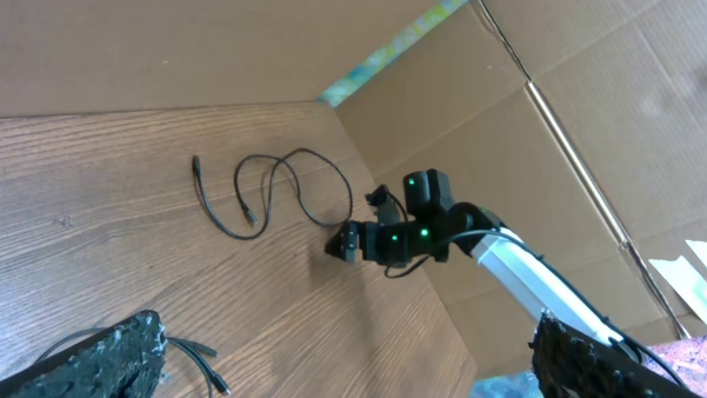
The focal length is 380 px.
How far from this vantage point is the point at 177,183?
22.27 inches

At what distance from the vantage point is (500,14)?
78.0 cm

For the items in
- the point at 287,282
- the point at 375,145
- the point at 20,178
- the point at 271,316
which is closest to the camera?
the point at 20,178

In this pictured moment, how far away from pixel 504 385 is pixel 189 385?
84.5cm

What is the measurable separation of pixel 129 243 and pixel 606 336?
22.83 inches

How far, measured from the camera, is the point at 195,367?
1.549ft

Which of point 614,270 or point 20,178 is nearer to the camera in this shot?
point 20,178

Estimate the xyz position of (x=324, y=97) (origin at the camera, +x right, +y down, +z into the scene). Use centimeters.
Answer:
(-7.6, -26.3, 98.9)

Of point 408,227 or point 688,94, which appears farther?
point 688,94

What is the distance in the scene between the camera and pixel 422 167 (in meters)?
0.94

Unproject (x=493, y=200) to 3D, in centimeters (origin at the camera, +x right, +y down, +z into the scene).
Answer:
(32.1, 0.4, 87.7)

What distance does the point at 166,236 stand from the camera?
519 mm

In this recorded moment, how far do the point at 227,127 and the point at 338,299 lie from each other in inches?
14.77

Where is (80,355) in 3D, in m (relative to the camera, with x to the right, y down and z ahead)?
(-0.049, 0.028, 0.068)

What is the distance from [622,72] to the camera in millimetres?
706

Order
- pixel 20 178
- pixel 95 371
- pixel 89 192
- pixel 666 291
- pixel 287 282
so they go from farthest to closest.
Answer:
pixel 666 291, pixel 287 282, pixel 89 192, pixel 20 178, pixel 95 371

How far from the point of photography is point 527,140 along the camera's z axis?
0.81 metres

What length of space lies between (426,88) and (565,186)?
37.0cm

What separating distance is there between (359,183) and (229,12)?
53.6 cm

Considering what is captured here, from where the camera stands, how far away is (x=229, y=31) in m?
0.52

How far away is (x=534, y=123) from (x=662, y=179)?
253 millimetres

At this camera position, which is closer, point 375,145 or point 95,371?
point 95,371

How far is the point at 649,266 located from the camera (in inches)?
29.79
